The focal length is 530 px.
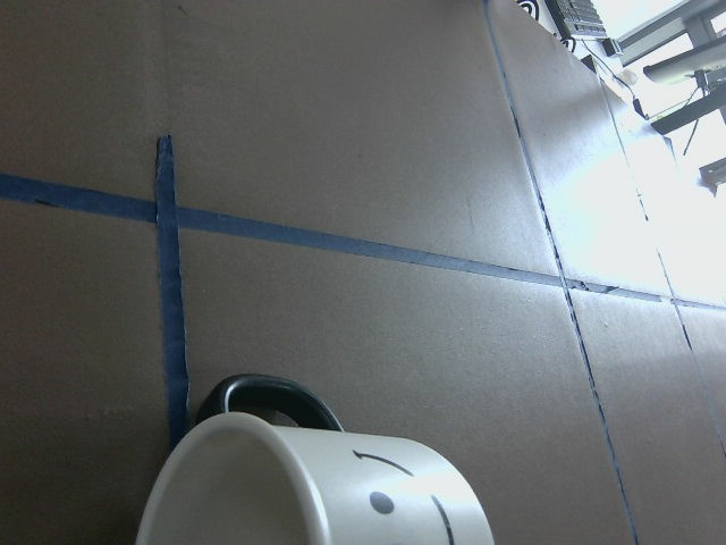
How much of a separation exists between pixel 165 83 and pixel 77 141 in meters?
0.06

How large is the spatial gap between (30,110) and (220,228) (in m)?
0.09

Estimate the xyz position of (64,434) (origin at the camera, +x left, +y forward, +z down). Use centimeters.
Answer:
(10.1, 17.7, 5.4)

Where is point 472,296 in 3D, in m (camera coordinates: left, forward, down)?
(-0.080, 0.386, 0.016)

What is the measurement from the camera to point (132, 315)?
0.21 m

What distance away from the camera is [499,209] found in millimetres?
463

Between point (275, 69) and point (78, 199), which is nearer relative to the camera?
point (78, 199)

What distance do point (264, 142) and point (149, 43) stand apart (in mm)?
71

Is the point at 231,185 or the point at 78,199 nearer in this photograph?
the point at 78,199

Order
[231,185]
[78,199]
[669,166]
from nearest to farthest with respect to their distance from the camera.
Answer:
1. [78,199]
2. [231,185]
3. [669,166]

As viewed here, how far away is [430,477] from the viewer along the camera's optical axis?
0.17 metres

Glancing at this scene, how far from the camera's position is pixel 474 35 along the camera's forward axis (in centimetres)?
54.5

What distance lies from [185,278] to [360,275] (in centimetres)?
10.9

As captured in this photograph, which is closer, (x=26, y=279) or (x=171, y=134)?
(x=26, y=279)

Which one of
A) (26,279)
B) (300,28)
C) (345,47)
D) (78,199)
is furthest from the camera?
(345,47)

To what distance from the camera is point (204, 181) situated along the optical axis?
250 mm

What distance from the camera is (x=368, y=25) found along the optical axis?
1.314 feet

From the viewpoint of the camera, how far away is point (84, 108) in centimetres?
21.9

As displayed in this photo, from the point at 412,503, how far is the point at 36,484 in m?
0.12

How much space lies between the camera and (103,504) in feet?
0.59

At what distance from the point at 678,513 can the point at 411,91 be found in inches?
19.67

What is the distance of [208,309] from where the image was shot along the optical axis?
23.0 cm

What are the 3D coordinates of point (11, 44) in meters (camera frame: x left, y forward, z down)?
(0.138, 0.205, -0.090)
